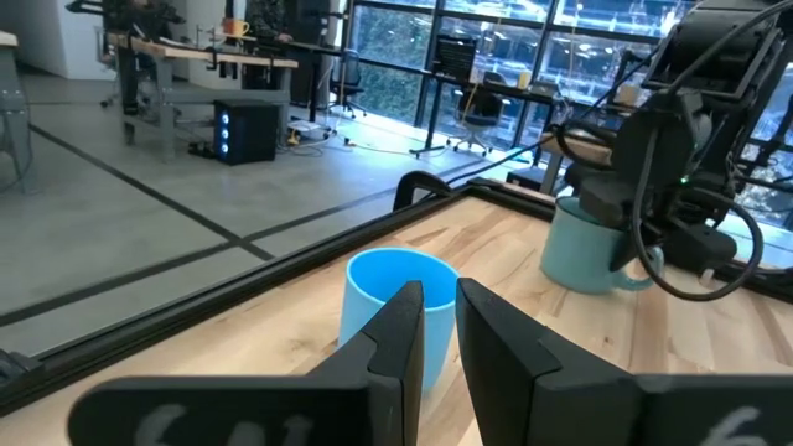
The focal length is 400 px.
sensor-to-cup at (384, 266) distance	32.7 centimeters
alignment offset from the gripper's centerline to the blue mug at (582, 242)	Right by 21.1 centimeters; down by 12.9 centimeters
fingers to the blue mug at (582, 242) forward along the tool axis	35.8 centimeters
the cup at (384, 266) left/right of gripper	Left
